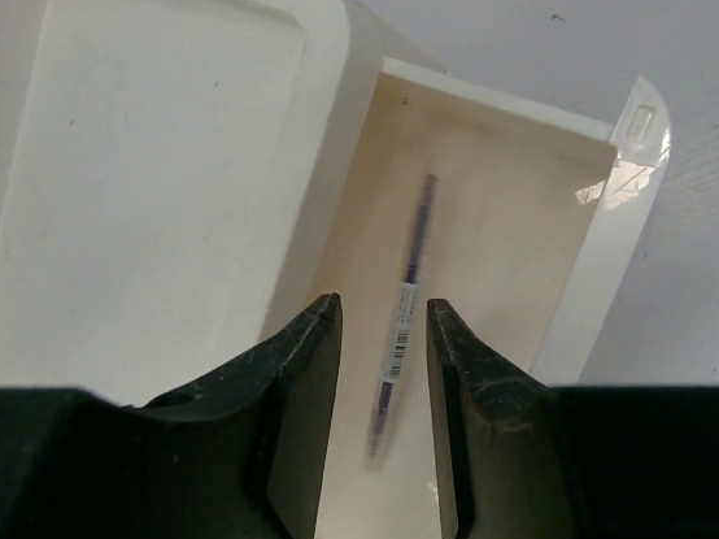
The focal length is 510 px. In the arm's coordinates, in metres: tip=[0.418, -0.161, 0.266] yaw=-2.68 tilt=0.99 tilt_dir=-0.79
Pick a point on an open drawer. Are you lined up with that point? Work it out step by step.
Open drawer: at (504, 260)
Going straight down, the gripper lands at: (542, 285)
Offset right in the image ≈ 0.013 m (measured in the arm's xy plane; from this camera angle, the point appears left of the landing spot)
Offset up in the image ≈ 0.016 m
Image right, in the arm's axes = (cos(yaw), sin(yaw)) = (cos(-2.68), sin(-2.68)) = (-0.895, -0.445)
Image up, in the arm's axes = (-sin(yaw), cos(yaw)) = (0.445, -0.895)
Move = offset right × image right + offset up × image up = 0.013 × (-0.895, -0.445) + 0.016 × (0.445, -0.895) = (-0.005, -0.020) m
Goal = tip + move = (0.418, -0.161) + (-0.005, -0.020) = (0.413, -0.181) m
Length of the move = √((-0.005)² + (-0.020)²) = 0.021 m
Lined up (within 0.02 m)? 0.021 ≥ 0.02, so no
